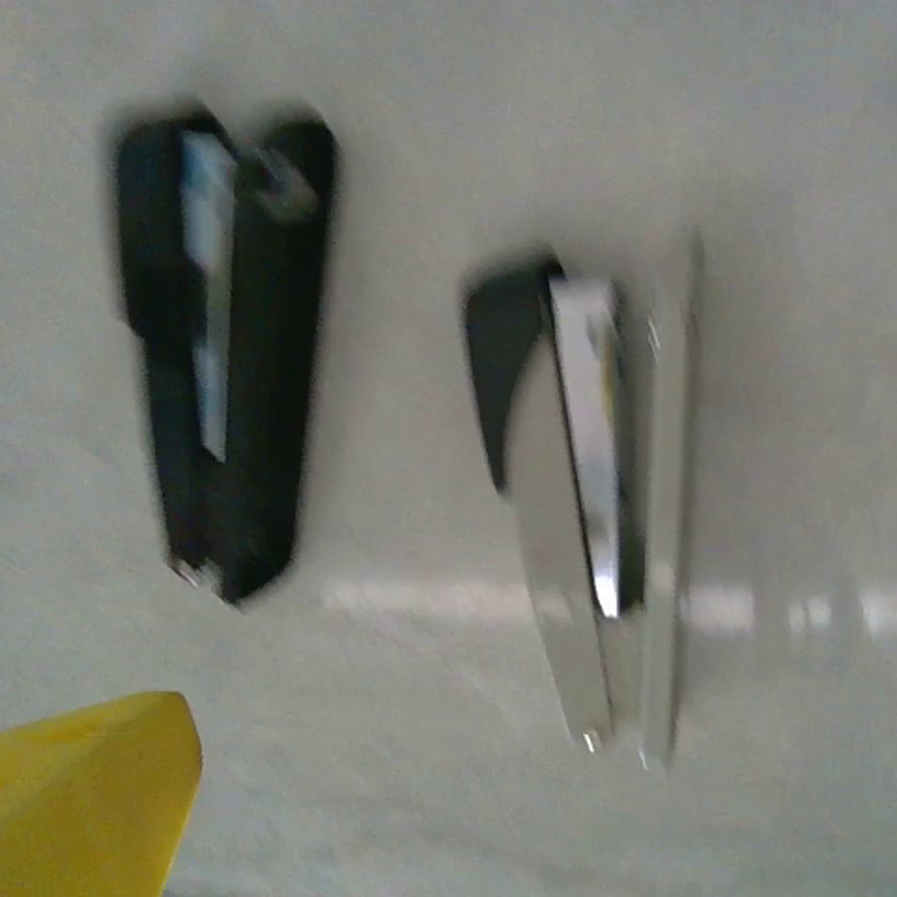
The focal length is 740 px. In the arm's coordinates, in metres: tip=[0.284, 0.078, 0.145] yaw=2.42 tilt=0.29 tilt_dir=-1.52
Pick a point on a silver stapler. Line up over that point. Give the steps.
Silver stapler: pixel (583, 486)
Going straight down, the gripper lands at: (644, 467)
Error right in the image ≈ -0.017 m
Error up in the image ≈ -0.006 m
Image right, in the arm's axes = (cos(yaw), sin(yaw)) = (cos(2.42), sin(2.42)) = (-0.751, 0.661)
Image up, in the arm's axes = (-sin(yaw), cos(yaw)) = (-0.661, -0.751)
Move = error right × image right + error up × image up = -0.017 × (-0.751, 0.661) + (-0.006) × (-0.661, -0.751) = (0.017, -0.007) m
New position = tip + move = (0.284, 0.078) + (0.017, -0.007) = (0.301, 0.071) m
Length of the move = √(0.017² + (-0.007)²) = 0.018 m
Lined up before the move (within 0.02 m)? 0.018 < 0.02, so yes
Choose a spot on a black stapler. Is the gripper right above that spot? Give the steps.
Black stapler: pixel (230, 393)
Going straight down, the gripper lands at: (644, 467)
Error right in the image ≈ -0.126 m
Error up in the image ≈ 0.019 m
Image right, in the arm's axes = (cos(yaw), sin(yaw)) = (cos(2.42), sin(2.42)) = (-0.751, 0.661)
Image up, in the arm's axes = (-sin(yaw), cos(yaw)) = (-0.661, -0.751)
Move = error right × image right + error up × image up = -0.126 × (-0.751, 0.661) + 0.019 × (-0.661, -0.751) = (0.082, -0.098) m
New position = tip + move = (0.284, 0.078) + (0.082, -0.098) = (0.366, -0.020) m
Length of the move = √(0.082² + (-0.098)²) = 0.128 m
Lined up (within 0.02 m)? 0.128 ≥ 0.02, so no
